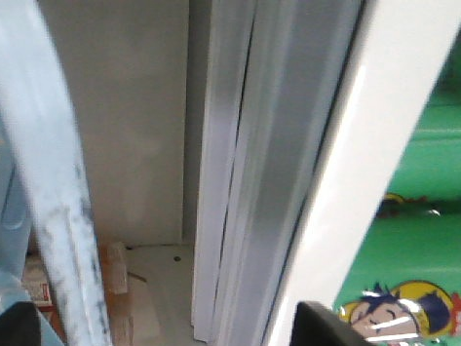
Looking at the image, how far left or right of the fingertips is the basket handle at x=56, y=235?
Left 2.8 cm
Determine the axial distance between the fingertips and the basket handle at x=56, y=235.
1.0 cm
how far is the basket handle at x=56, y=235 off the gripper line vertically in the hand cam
Up 2.4 cm
